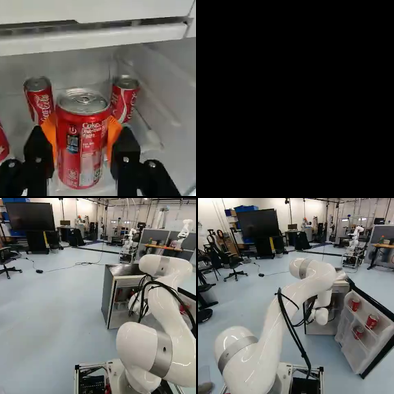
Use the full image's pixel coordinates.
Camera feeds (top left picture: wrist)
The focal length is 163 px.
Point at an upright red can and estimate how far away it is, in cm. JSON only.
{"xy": [83, 151], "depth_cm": 15.9}
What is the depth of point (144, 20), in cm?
17.9
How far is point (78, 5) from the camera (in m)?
0.141
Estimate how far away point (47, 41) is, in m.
0.160
